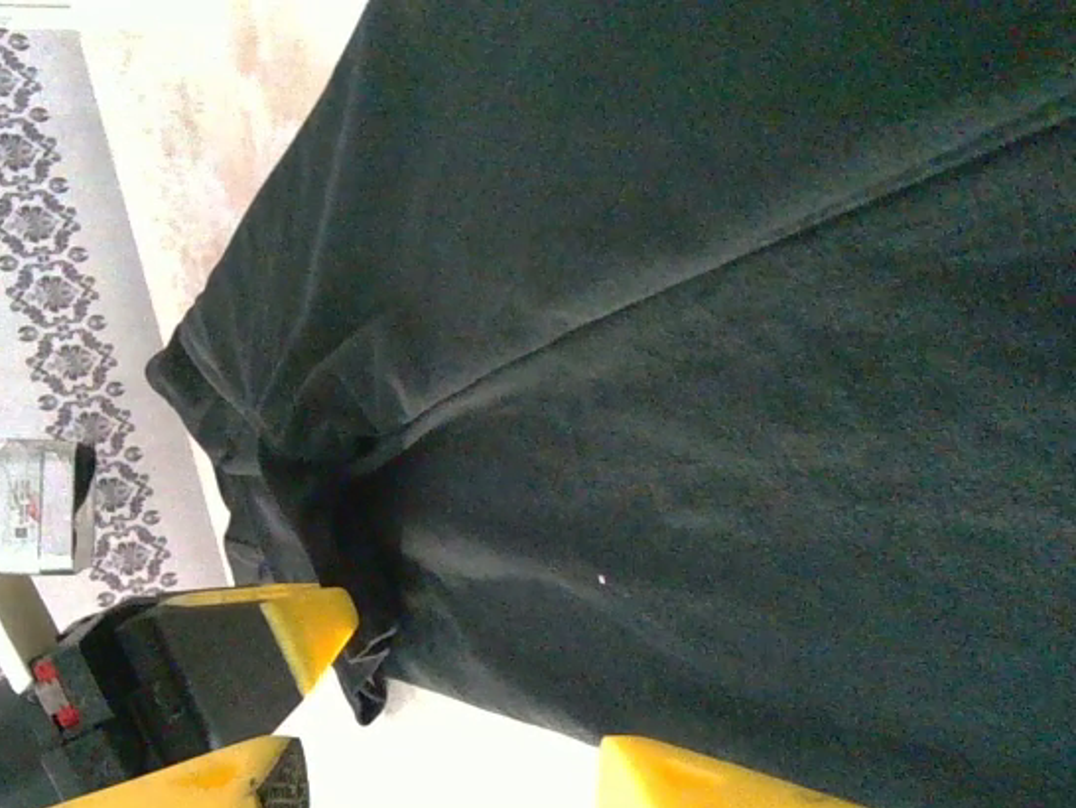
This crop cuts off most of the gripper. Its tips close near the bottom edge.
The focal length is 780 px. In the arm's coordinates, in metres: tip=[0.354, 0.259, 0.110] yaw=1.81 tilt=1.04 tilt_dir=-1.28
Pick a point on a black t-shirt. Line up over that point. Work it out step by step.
Black t-shirt: at (702, 395)
Going straight down, the gripper lands at: (910, 551)
Offset right in the image ≈ -0.051 m
Offset up in the image ≈ 0.013 m
Image right, in the arm's axes = (cos(yaw), sin(yaw)) = (cos(1.81), sin(1.81)) = (-0.237, 0.972)
Image up, in the arm's axes = (-sin(yaw), cos(yaw)) = (-0.972, -0.237)
Move = offset right × image right + offset up × image up = -0.051 × (-0.237, 0.972) + 0.013 × (-0.972, -0.237) = (-0.001, -0.053) m
Goal = tip + move = (0.354, 0.259) + (-0.001, -0.053) = (0.353, 0.206) m
Length of the move = √((-0.001)² + (-0.053)²) = 0.053 m
Already lined up (within 0.02 m)? 0.053 ≥ 0.02, so no
